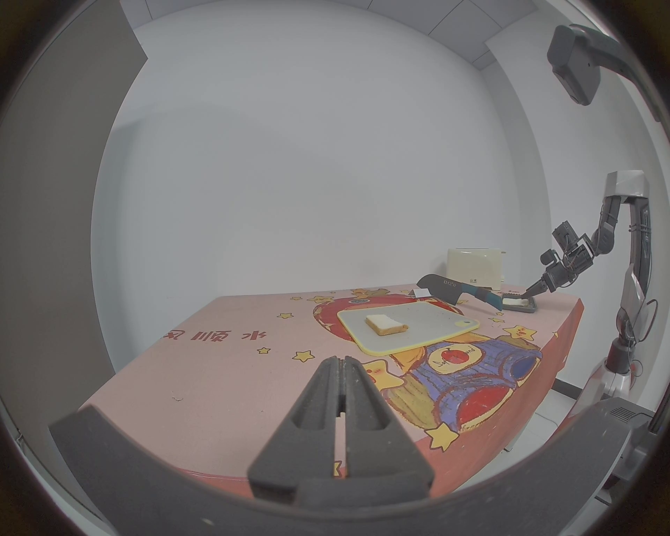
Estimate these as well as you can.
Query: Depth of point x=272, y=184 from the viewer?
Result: That's 0.609 m.
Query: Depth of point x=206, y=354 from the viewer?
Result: That's 0.220 m.
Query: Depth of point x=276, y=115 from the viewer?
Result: That's 0.578 m.
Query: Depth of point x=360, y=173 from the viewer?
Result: That's 0.694 m.
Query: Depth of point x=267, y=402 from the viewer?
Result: That's 0.150 m.
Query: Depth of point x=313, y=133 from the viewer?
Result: That's 0.628 m.
